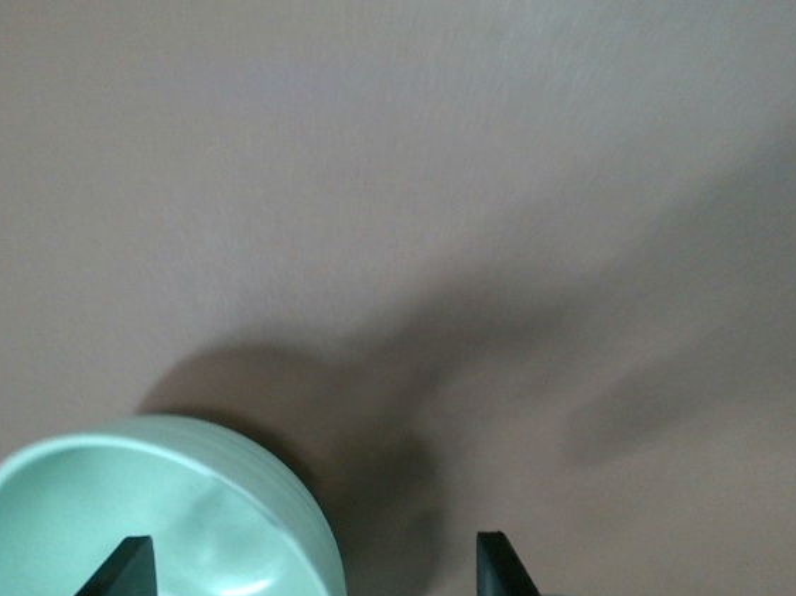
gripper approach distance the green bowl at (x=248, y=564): 5.8 cm
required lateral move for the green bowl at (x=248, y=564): Left
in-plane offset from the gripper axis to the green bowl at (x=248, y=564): Left by 3.3 cm; down by 4.0 cm
